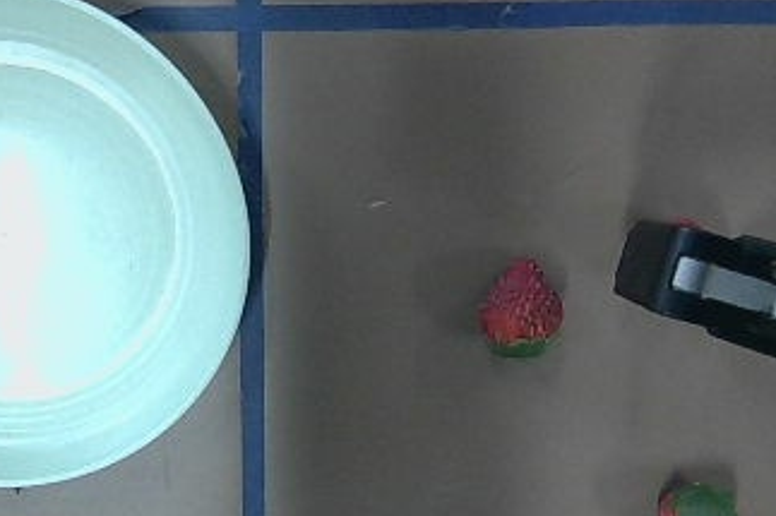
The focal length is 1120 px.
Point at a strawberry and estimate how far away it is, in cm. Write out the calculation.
Location: (522, 313)
Endpoints: (490, 345), (550, 285)
Span in the image = √((550 − 490)² + (345 − 285)²) = 85 px
Actual span ≈ 3.3 cm
Distance = focal length × actual span / span in the image = 1120 × 3.3 / 85 = 43.5 cm
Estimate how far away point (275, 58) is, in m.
0.437
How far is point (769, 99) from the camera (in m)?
0.443
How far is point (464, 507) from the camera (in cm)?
48.6
